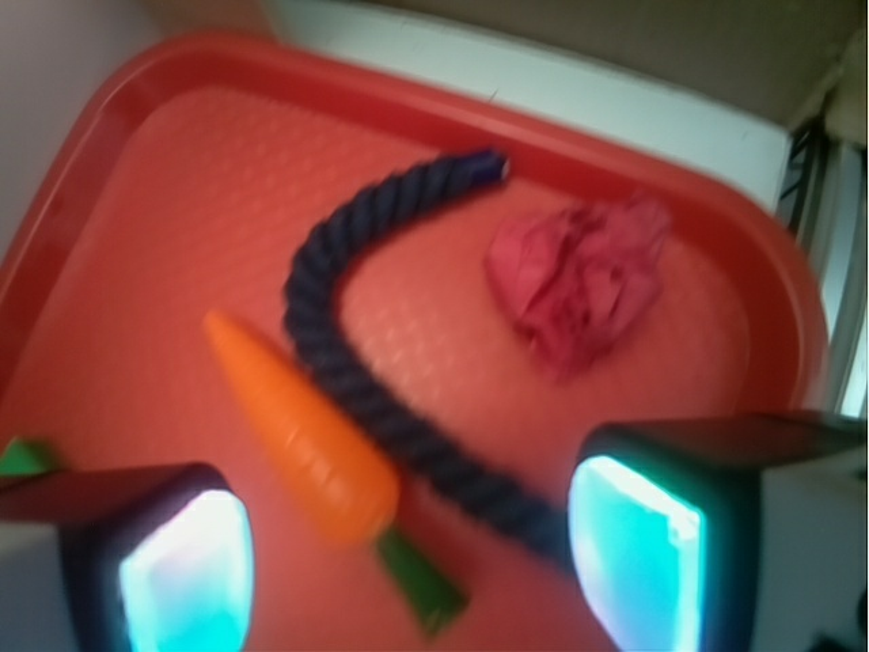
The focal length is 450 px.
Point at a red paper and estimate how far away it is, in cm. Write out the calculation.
Location: (577, 279)
Endpoints: (514, 325), (655, 201)
Size in pixels = √((655 - 514)² + (325 - 201)²) = 188 px
Real size ≈ 5.0 cm
Depth = focal length · real size / size in pixels = 450 · 5.0 / 188 = 12.0 cm
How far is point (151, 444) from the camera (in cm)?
16.7
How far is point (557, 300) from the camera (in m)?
0.12
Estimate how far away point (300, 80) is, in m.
0.18
